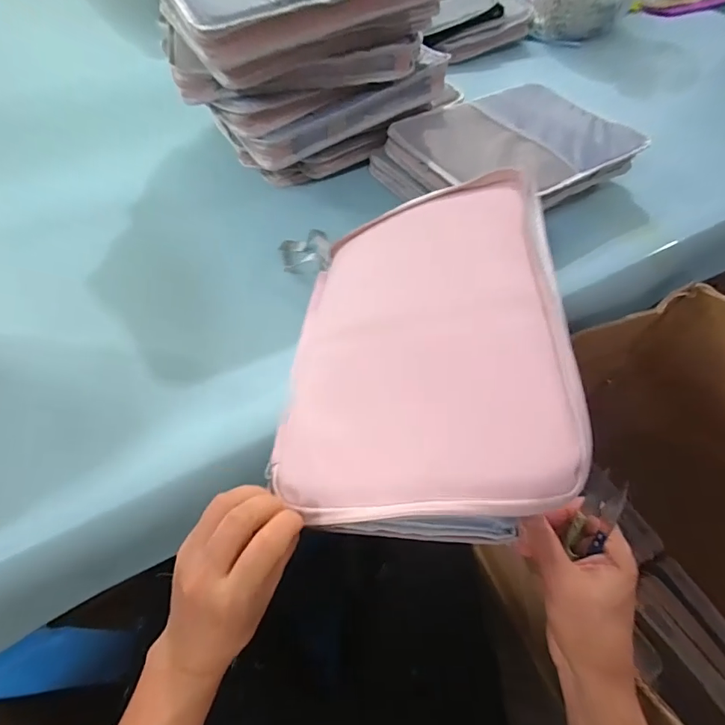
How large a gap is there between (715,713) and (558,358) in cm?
82.5

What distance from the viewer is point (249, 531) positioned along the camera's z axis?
10.58 inches

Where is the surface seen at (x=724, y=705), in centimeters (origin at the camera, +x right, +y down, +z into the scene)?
(57.7, 54.6, 68.9)

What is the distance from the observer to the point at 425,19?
519mm

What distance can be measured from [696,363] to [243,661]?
30.11 inches

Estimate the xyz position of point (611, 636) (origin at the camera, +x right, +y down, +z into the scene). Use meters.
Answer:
(0.162, 0.179, 0.283)

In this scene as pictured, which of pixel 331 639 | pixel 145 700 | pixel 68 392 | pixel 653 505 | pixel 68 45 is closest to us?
pixel 145 700

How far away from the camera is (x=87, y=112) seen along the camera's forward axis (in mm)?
1047

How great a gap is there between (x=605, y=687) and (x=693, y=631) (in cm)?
66.9

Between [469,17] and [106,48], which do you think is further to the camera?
[106,48]

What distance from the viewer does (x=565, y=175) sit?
0.509m

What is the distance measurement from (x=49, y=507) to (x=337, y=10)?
21.03 inches

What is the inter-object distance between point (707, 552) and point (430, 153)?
2.752 feet

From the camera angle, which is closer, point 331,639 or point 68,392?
point 68,392

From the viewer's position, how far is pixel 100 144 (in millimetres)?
1086

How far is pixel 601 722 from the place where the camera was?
0.275 m

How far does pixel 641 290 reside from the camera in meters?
0.587

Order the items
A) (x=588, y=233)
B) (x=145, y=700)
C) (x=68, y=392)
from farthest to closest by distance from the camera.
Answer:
(x=588, y=233)
(x=68, y=392)
(x=145, y=700)

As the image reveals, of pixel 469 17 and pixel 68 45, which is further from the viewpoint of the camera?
pixel 68 45

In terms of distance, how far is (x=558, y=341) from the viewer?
0.293 m

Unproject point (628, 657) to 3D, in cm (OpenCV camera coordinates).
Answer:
(17.4, 19.3, 28.3)

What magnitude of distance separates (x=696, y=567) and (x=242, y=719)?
82.2cm

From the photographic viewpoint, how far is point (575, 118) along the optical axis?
0.590 metres
